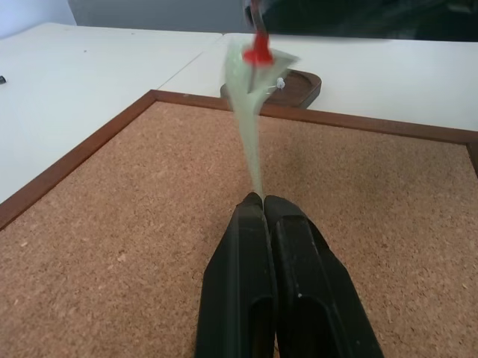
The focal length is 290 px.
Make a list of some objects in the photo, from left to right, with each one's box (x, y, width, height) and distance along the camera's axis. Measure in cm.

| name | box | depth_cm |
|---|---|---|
| cork board | [0, 102, 478, 255] | 14.7 |
| brown wooden tray | [220, 70, 102, 39] | 29.0 |

